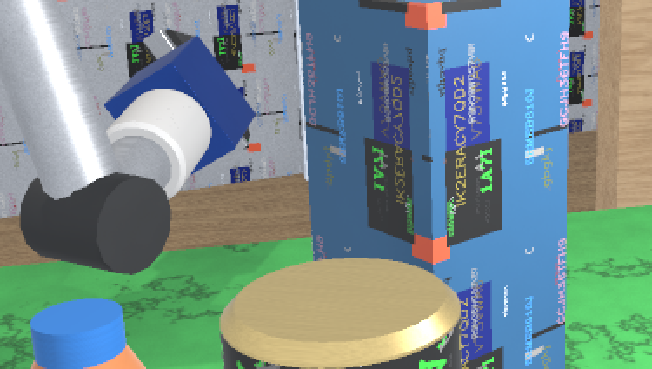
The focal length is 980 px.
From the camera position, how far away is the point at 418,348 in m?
0.25

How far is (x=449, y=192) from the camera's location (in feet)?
1.06

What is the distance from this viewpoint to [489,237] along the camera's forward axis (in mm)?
338

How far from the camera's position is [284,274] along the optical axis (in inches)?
11.54

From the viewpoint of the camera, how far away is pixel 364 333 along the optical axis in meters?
0.25

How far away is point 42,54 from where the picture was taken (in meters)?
0.55

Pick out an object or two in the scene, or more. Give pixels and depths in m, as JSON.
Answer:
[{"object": "box", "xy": [456, 187], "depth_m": 0.324}]

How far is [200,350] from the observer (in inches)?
20.85

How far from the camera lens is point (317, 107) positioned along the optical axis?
0.36m
